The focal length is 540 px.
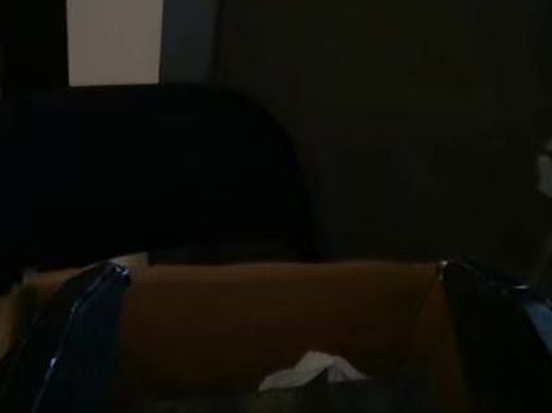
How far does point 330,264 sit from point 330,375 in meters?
0.13

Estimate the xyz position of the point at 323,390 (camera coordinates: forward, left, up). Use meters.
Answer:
(0.423, -0.038, -0.145)

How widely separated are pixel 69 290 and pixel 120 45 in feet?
2.09

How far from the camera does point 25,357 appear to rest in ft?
0.23

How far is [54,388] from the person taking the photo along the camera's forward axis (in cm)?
7.2

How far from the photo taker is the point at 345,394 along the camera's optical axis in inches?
16.58

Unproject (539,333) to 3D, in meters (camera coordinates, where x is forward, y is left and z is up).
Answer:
(0.078, -0.037, -0.018)

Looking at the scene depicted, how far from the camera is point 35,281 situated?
19.82 inches

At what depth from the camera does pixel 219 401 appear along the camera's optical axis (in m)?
0.42

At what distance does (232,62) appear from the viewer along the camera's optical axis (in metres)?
0.76

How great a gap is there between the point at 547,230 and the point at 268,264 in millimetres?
339

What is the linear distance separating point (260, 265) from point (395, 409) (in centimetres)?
23.1

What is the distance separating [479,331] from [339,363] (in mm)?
489

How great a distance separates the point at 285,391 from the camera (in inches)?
16.75

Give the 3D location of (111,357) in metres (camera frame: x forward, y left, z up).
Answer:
(0.095, 0.030, -0.027)

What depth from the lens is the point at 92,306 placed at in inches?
3.40

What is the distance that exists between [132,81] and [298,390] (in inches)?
17.76

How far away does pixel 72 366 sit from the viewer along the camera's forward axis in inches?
3.05

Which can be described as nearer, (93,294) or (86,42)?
(93,294)
